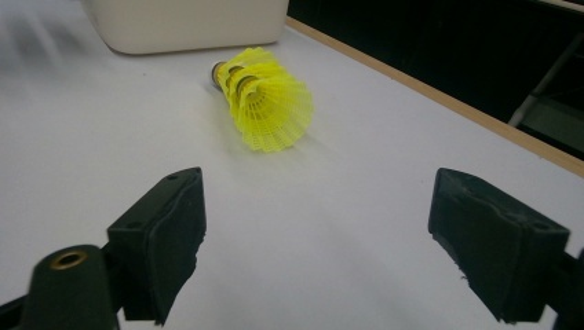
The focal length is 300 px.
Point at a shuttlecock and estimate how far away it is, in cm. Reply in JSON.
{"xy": [266, 98], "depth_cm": 25.3}
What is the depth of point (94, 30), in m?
0.38
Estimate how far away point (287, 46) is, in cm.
45.6
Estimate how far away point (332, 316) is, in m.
0.16
